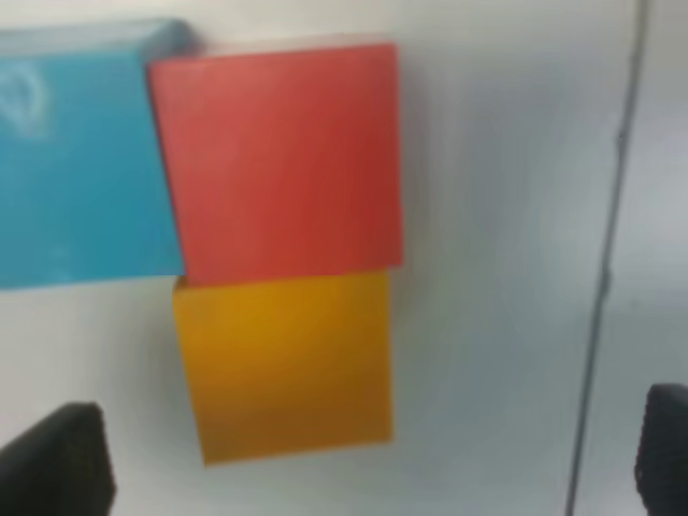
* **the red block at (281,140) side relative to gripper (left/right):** left
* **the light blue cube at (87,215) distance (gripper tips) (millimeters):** 62
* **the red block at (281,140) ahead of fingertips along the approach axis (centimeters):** 1.1
